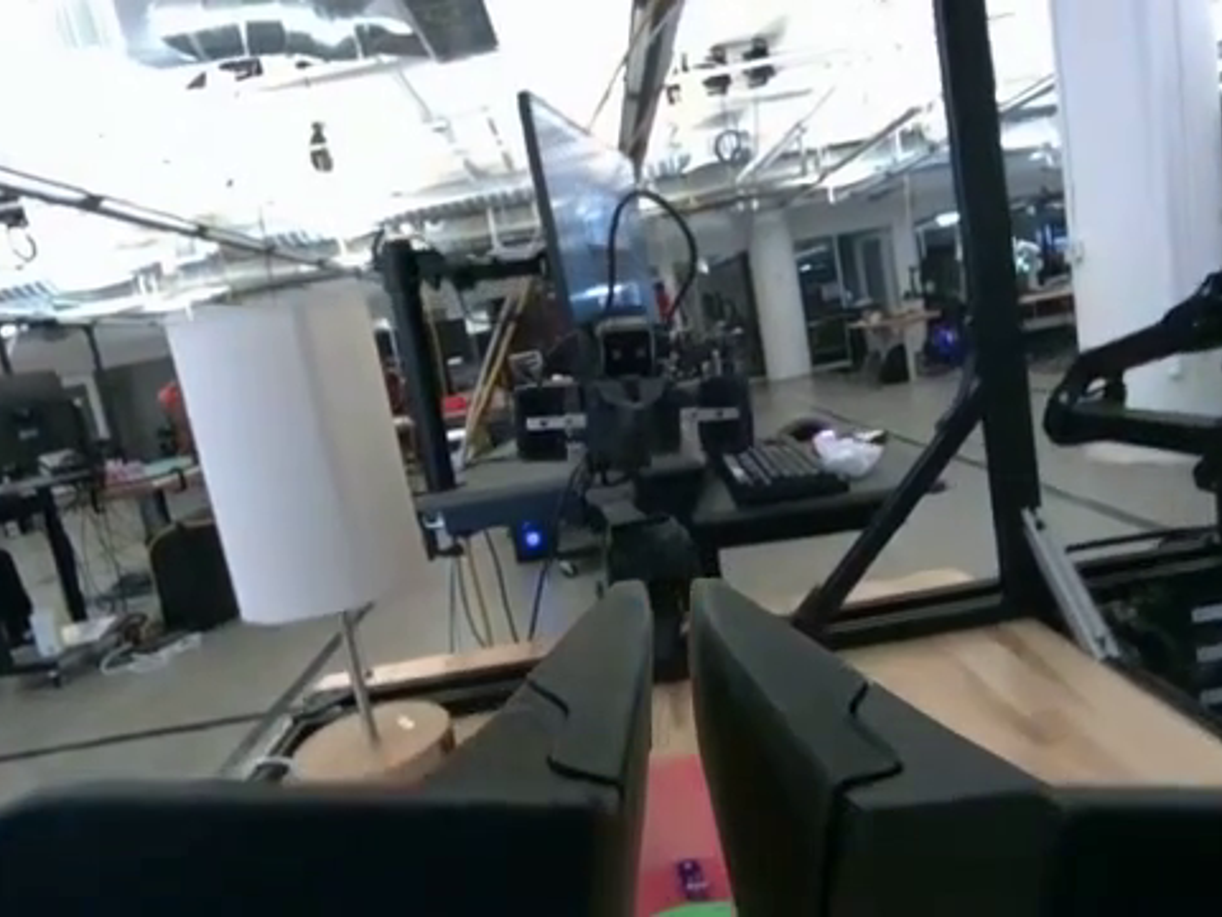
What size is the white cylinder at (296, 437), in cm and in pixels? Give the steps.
Physical size: about 24.1 cm
Endpoints: (262, 301), (340, 612)
Size in the image = sqrt((340 - 262)^2 + (612 - 301)^2) = 321 px
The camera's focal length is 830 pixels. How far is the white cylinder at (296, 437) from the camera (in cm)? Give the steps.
Distance from the camera = focal length * physical size / size in the image = 830 * 24.1 / 321 = 62.3 cm
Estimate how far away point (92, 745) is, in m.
3.199
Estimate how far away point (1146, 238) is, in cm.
363.6
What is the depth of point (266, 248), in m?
5.047
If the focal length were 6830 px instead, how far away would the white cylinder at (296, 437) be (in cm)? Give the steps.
Distance from the camera = focal length * physical size / size in the image = 6830 * 24.1 / 321 = 512.8 cm
